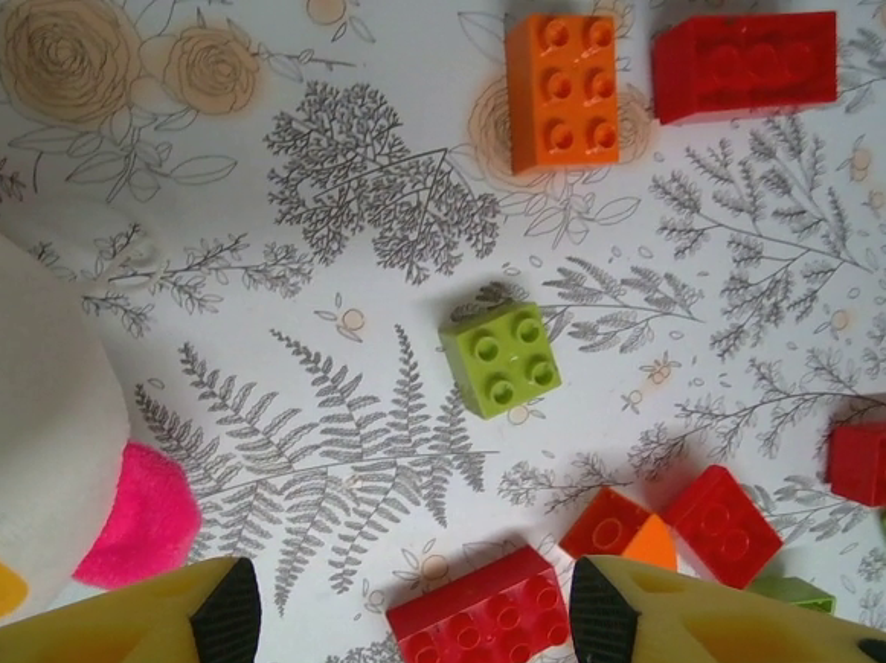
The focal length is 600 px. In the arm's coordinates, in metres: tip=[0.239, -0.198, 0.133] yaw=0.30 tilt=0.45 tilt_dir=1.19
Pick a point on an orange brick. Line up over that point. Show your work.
Orange brick: pixel (558, 54)
Where the gripper would land: (312, 431)
Error right in the image ~ 0.081 m
Error up in the image ~ 0.124 m
Image right, in the arm's axes = (cos(yaw), sin(yaw)) = (cos(0.30), sin(0.30)) = (0.955, 0.296)
Image up, in the arm's axes = (-sin(yaw), cos(yaw)) = (-0.296, 0.955)
Move = error right * image right + error up * image up = 0.081 * (0.955, 0.296) + 0.124 * (-0.296, 0.955) = (0.041, 0.142) m
Target = tip + move = (0.239, -0.198) + (0.041, 0.142) = (0.280, -0.056) m
Distance to move = sqrt(0.041**2 + 0.142**2) = 0.148 m
Lined up before the move (within 0.02 m)? 0.148 >= 0.02, so no
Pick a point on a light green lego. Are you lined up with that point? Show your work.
Light green lego: pixel (500, 357)
Where the gripper would land: (312, 431)
Error right in the image ~ 0.061 m
Error up in the image ~ 0.025 m
Image right, in the arm's axes = (cos(yaw), sin(yaw)) = (cos(0.30), sin(0.30)) = (0.955, 0.296)
Image up, in the arm's axes = (-sin(yaw), cos(yaw)) = (-0.296, 0.955)
Move = error right * image right + error up * image up = 0.061 * (0.955, 0.296) + 0.025 * (-0.296, 0.955) = (0.051, 0.042) m
Target = tip + move = (0.239, -0.198) + (0.051, 0.042) = (0.290, -0.156) m
Distance to move = sqrt(0.051**2 + 0.042**2) = 0.066 m
Lined up (within 0.02 m)? 0.066 >= 0.02, so no
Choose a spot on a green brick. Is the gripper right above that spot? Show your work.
Green brick: pixel (792, 590)
Where the gripper would land: (312, 431)
Error right in the image ~ 0.203 m
Error up in the image ~ -0.085 m
Image right, in the arm's axes = (cos(yaw), sin(yaw)) = (cos(0.30), sin(0.30)) = (0.955, 0.296)
Image up, in the arm's axes = (-sin(yaw), cos(yaw)) = (-0.296, 0.955)
Move = error right * image right + error up * image up = 0.203 * (0.955, 0.296) + (-0.085) * (-0.296, 0.955) = (0.219, -0.021) m
Target = tip + move = (0.239, -0.198) + (0.219, -0.021) = (0.458, -0.219) m
Distance to move = sqrt(0.219**2 + (-0.021)**2) = 0.220 m
Lined up (within 0.02 m)? 0.220 >= 0.02, so no
